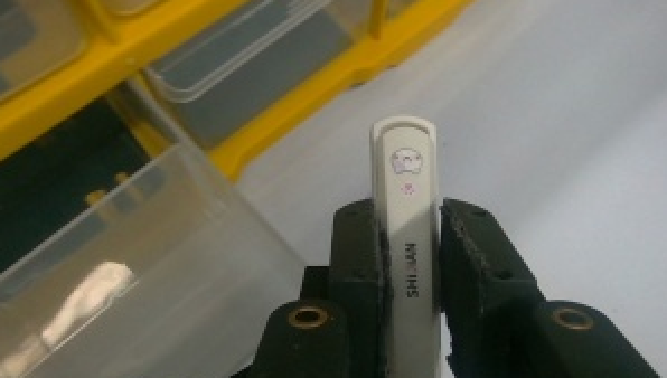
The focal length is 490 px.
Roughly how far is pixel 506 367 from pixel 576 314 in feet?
0.045

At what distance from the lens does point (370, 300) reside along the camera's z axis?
0.076 m

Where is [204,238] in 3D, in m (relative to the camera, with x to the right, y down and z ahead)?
(-0.065, 0.025, 0.251)

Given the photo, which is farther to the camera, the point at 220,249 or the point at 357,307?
the point at 220,249

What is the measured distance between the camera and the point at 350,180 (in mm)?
266

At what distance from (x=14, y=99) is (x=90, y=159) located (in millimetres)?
104

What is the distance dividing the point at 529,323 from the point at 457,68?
0.249 meters

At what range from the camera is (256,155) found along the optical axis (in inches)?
10.00

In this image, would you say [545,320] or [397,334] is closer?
[545,320]

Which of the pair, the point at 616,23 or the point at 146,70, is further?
the point at 616,23

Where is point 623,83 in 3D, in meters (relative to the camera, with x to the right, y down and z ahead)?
(0.181, -0.066, 0.294)

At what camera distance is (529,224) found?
0.258 meters

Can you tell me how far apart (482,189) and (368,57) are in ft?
0.315

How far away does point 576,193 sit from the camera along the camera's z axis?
0.266 meters

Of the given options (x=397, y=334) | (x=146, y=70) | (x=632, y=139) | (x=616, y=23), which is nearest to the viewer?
(x=397, y=334)

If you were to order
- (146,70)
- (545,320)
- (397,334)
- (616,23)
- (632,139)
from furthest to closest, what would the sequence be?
(616,23)
(632,139)
(146,70)
(397,334)
(545,320)

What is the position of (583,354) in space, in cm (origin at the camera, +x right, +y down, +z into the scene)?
(3.2, 2.1, 5.9)

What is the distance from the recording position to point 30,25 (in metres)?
0.130

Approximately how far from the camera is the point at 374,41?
0.270 metres

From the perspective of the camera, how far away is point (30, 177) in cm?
23.2

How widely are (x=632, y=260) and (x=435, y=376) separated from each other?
22.2 cm

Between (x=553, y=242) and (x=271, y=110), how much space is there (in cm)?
16.6

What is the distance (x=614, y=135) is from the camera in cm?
28.0
